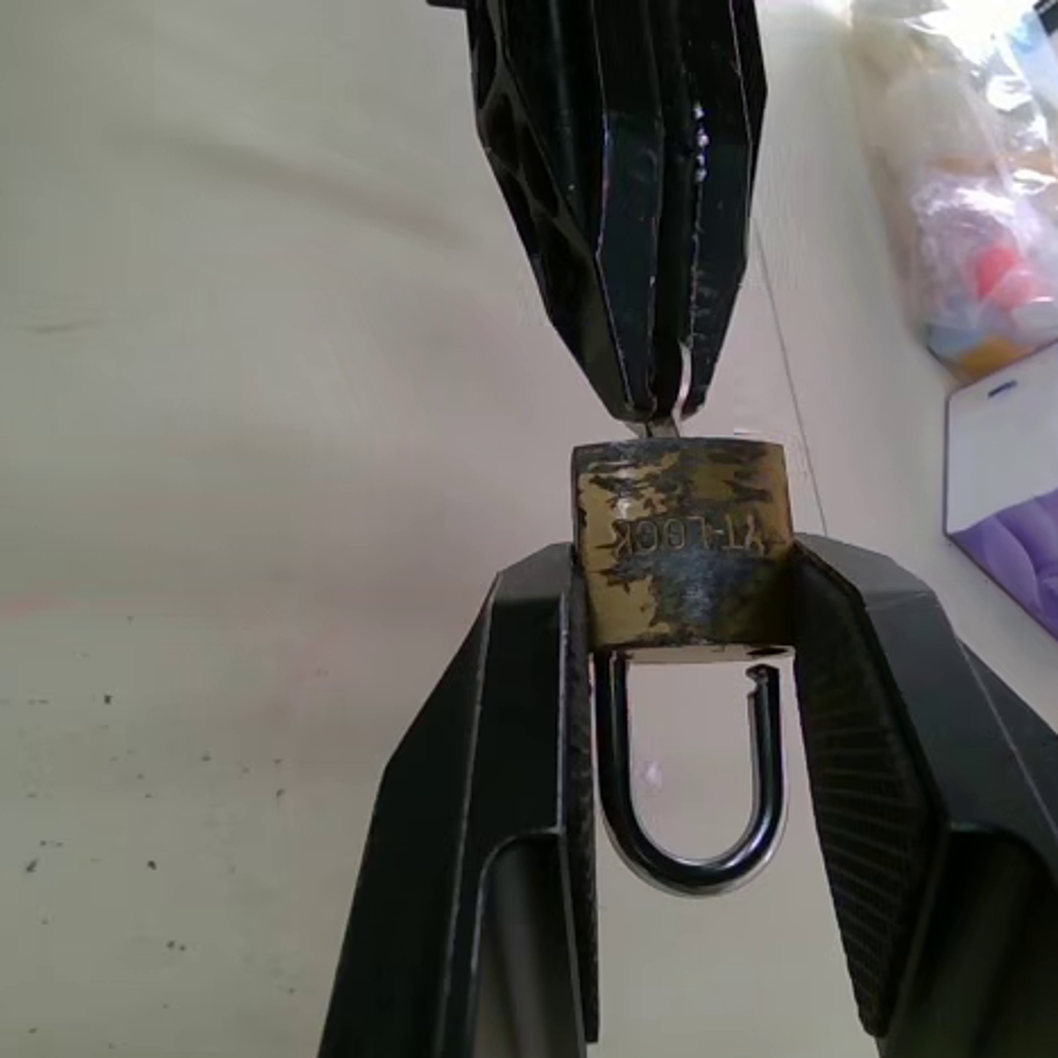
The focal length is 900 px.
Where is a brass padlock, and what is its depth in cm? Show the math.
Pixel: (683, 519)
Endpoints: (681, 438), (687, 657)
Apparent size = √((687 - 681)² + (657 - 438)²) = 219 px
Real size ≈ 2.4 cm
Distance = focal length × real size / apparent size = 900 × 2.4 / 219 = 9.9 cm
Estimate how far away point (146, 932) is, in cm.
14.6
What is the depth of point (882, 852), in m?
0.066
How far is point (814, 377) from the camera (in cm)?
34.6
